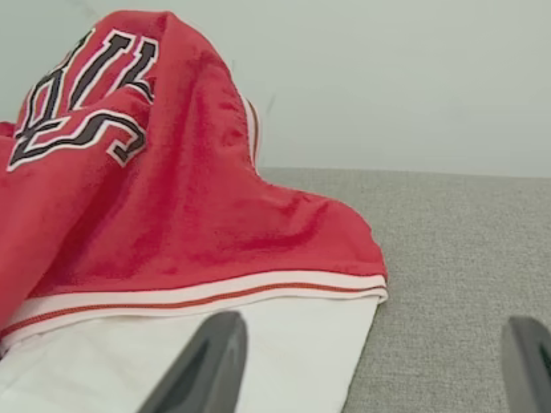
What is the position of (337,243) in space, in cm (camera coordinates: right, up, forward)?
(2.9, -1.8, 30.4)

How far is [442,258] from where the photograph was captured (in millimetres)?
321

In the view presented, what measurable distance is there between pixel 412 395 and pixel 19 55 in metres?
0.538

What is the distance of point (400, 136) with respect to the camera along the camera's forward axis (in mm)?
623

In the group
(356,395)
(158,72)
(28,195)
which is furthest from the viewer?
(158,72)

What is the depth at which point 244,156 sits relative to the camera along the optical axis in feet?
1.017

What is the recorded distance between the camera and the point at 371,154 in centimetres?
63.7

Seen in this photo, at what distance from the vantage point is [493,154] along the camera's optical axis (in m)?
0.617

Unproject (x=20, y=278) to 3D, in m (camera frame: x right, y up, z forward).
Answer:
(-0.092, -0.027, 0.255)

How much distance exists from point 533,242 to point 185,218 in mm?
181

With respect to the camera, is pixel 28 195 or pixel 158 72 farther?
pixel 158 72

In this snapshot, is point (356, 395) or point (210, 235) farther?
point (210, 235)

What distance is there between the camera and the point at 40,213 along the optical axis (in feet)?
0.869

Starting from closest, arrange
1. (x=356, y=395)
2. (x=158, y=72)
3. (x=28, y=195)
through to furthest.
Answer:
(x=356, y=395) → (x=28, y=195) → (x=158, y=72)

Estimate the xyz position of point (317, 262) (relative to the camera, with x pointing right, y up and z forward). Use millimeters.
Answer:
(19, -25, 295)

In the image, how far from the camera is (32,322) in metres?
0.263

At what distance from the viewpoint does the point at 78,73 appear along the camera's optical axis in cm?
32.3

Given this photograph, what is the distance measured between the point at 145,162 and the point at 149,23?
0.073 m

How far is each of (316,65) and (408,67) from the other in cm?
8.4

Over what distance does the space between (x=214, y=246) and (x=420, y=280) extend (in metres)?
0.096

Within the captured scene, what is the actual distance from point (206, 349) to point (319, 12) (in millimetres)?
528

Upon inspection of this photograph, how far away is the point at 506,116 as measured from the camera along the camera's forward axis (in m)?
0.599
